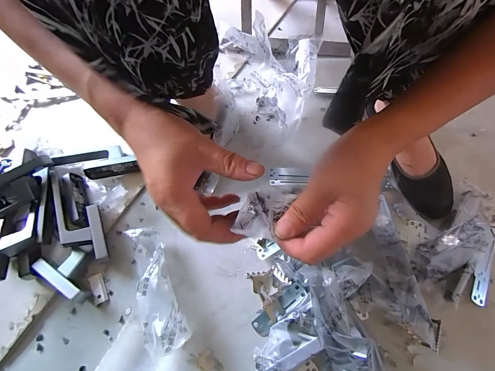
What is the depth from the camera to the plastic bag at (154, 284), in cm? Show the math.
Opposite edges: (131, 229), (170, 352)
Real size across the line of sight ≈ 19.5 cm
Size in pixels = √((170 - 131)² + (352 - 229)²) = 129 px
Focal length ≈ 260 px
Distance = focal length · real size / size in pixels = 260 · 19.5 / 129 = 39.3 cm
